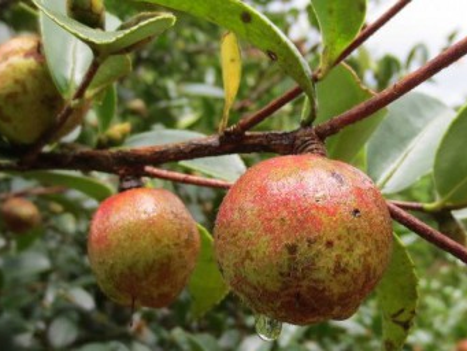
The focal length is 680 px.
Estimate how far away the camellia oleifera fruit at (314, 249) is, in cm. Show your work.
Endpoints: (213, 236), (392, 236)
Real span ≈ 2.9 cm
Span in pixels = 392 - 213 = 179 px
Depth = focal length * real span / span in pixels = 680 * 2.9 / 179 = 11.0 cm
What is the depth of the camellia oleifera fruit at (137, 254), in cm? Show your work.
Endpoints: (144, 186), (143, 306)
Real span ≈ 2.7 cm
Span in pixels = sqrt((144 - 143)^2 + (306 - 186)^2) = 120 px
Depth = focal length * real span / span in pixels = 680 * 2.7 / 120 = 15.3 cm
